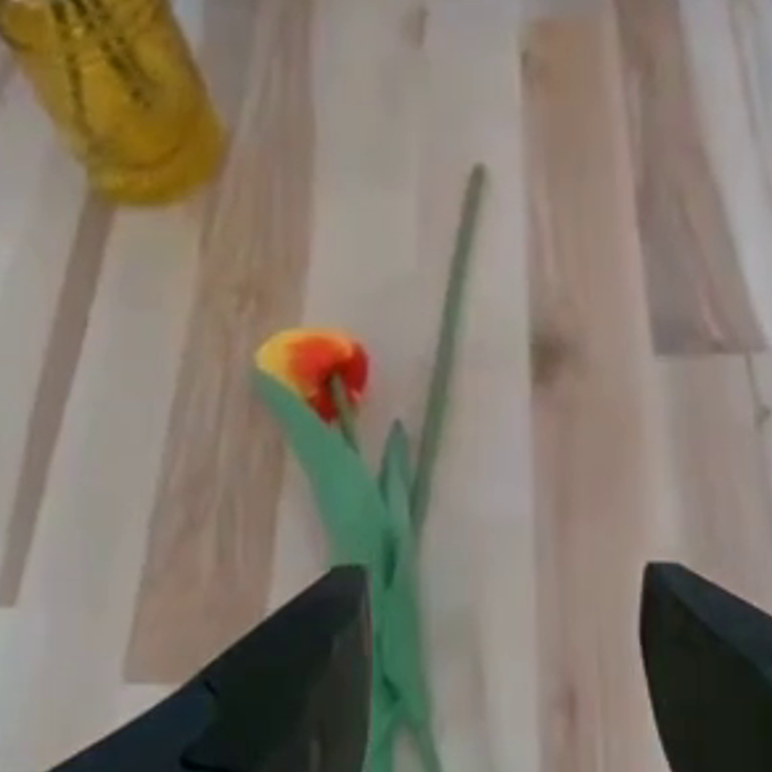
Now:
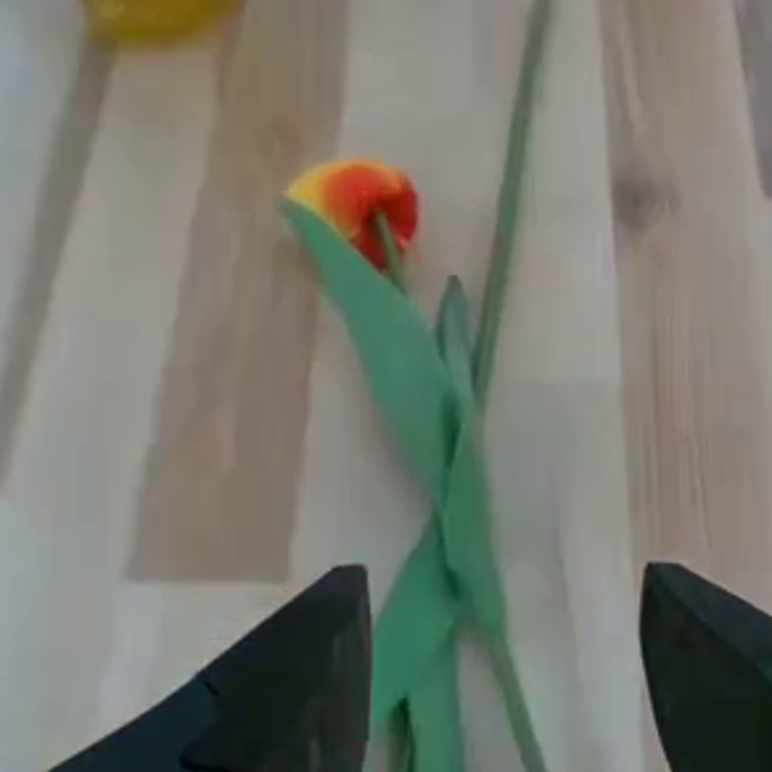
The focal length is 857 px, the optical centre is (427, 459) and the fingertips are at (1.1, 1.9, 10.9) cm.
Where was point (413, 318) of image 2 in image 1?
[360, 467]
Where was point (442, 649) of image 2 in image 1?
[382, 743]
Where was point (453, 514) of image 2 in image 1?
[390, 631]
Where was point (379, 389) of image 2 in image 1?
[331, 526]
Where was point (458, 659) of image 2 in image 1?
[394, 752]
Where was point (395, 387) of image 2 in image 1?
[344, 524]
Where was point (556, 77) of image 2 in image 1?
[486, 244]
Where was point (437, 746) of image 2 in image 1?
out of view
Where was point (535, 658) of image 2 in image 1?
[455, 751]
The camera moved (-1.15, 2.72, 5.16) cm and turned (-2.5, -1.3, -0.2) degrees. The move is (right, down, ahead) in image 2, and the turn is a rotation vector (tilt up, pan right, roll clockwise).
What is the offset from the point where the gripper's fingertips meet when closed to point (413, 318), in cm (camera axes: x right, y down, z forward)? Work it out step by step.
In image 1: (360, 467)
Lens distortion: small
With the camera's turn undone = (360, 467) rotated by (2.5, 1.3, 0.2) degrees = (380, 429)
Disparity in y = 429 − 318 = 111 px
Pixels from centre = 429 − 459 = -30 px
Depth = (focal length × move down − pixels from centre × move ahead) ÷ disparity = (857 × 2.72 − (-30) × 5.16) ÷ 111 = (2331.04 − (-154.8)) ÷ 111 = 2485.84 ÷ 111 = 22.4 cm
Right of the camera = (x − centre x) × depth ÷ focal length = (413 − 427) × 22.4 ÷ 857 = -0.4 cm
Down from the camera = (y − centre y) × depth ÷ focal length = (318 − 459) × 22.4 ÷ 857 = -3.7 cm
Offset = (right, down, depth) − fingertips = (-0.4, -3.7, 22.4) − (1.1, 1.9, 10.9) = (-1.5, -5.6, 11.5) cm
If I closed now, would that point be between the fingertips? no
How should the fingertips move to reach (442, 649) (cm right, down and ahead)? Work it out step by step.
In image 1: (382, 743)
Lens distortion: small
With the camera's turn undone = (382, 743) rotated by (2.5, 1.3, 0.2) degrees = (401, 702)
Disparity in y = 702 − 649 = 53 px
Pixels from centre = 702 − 459 = 243 px
Depth = (focal length × move down − pixels from centre × move ahead) ÷ disparity = (857 × 2.72 − 243 × 5.16) ÷ 53 = (2331.04 − 1253.88) ÷ 53 = 1077.16 ÷ 53 = 20.3 cm
Right of the camera = (x − centre x) × depth ÷ focal length = (442 − 427) × 20.3 ÷ 857 = 0.4 cm
Down from the camera = (y − centre y) × depth ÷ focal length = (649 − 459) × 20.3 ÷ 857 = 4.5 cm
Offset = (right, down, depth) − fingertips = (0.4, 4.5, 20.3) − (1.1, 1.9, 10.9) = (-0.7, 2.6, 9.4) cm
If I closed now, would that point be between the fingertips? no
